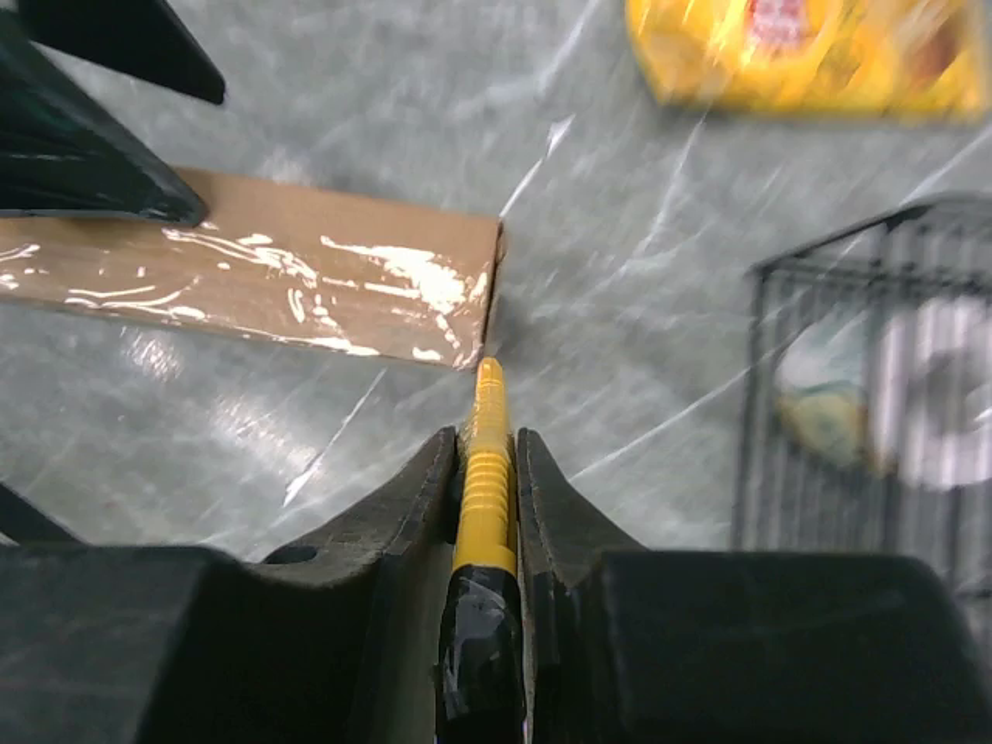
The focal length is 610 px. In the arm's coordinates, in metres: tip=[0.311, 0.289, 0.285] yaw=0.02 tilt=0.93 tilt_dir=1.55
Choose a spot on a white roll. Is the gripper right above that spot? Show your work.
White roll: at (932, 402)
Where the gripper would land: (485, 444)
Error right in the picture ≈ 0.237 m
Error up in the picture ≈ 0.009 m
Picture right, in the arm's axes = (cos(yaw), sin(yaw)) = (cos(0.02), sin(0.02)) = (1.000, 0.020)
Picture up, in the arm's axes = (-sin(yaw), cos(yaw)) = (-0.020, 1.000)
Move = error right × picture right + error up × picture up = 0.237 × (1.000, 0.020) + 0.009 × (-0.020, 1.000) = (0.237, 0.014) m
Target = tip + move = (0.311, 0.289) + (0.237, 0.014) = (0.548, 0.303) m
Distance to move = √(0.237² + 0.014²) = 0.237 m
Lined up (within 0.02 m)? 0.237 ≥ 0.02, so no
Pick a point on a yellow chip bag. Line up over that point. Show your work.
Yellow chip bag: at (901, 58)
Where the gripper would land: (485, 444)
Error right in the picture ≈ 0.285 m
Error up in the picture ≈ 0.244 m
Picture right, in the arm's axes = (cos(yaw), sin(yaw)) = (cos(0.02), sin(0.02)) = (1.000, 0.020)
Picture up, in the arm's axes = (-sin(yaw), cos(yaw)) = (-0.020, 1.000)
Move = error right × picture right + error up × picture up = 0.285 × (1.000, 0.020) + 0.244 × (-0.020, 1.000) = (0.280, 0.250) m
Target = tip + move = (0.311, 0.289) + (0.280, 0.250) = (0.591, 0.539) m
Distance to move = √(0.280² + 0.250²) = 0.375 m
Lined up before the move (within 0.02 m)? 0.375 ≥ 0.02, so no
